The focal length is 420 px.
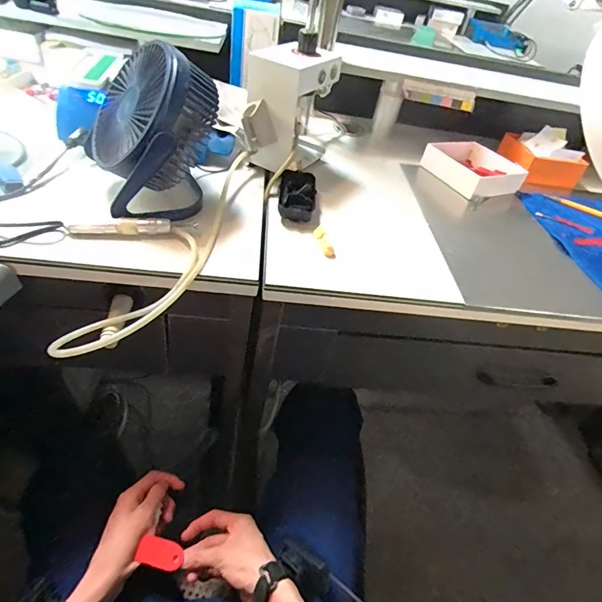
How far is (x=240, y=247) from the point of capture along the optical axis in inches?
20.30

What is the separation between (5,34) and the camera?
0.62 metres

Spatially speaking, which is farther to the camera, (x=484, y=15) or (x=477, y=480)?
(x=484, y=15)

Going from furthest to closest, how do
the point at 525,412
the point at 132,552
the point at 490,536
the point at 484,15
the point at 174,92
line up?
the point at 484,15, the point at 525,412, the point at 490,536, the point at 132,552, the point at 174,92

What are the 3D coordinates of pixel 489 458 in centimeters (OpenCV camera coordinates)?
(58.2, 48.0, 132.8)

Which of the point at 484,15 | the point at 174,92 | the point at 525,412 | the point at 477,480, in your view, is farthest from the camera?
the point at 484,15

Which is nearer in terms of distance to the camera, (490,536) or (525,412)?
(490,536)

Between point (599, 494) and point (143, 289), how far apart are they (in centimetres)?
148.8

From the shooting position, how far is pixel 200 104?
461 mm

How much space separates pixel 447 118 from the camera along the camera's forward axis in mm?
875

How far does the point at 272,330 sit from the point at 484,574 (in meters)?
0.92

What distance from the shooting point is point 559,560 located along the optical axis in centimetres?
109.5

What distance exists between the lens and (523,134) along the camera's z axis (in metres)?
0.81

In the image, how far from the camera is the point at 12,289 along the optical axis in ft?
1.43

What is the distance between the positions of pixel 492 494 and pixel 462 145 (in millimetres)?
975

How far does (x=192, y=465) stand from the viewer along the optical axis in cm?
104.8

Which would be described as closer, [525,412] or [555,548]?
[555,548]

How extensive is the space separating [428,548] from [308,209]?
0.96 metres

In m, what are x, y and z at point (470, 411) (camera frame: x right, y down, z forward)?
(0.562, 0.360, 1.410)

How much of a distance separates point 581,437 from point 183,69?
5.128ft

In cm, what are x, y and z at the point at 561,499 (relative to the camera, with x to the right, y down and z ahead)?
(76.1, 57.3, 126.5)

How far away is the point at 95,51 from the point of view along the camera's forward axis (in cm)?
62.5

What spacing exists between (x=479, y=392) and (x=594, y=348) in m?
0.86
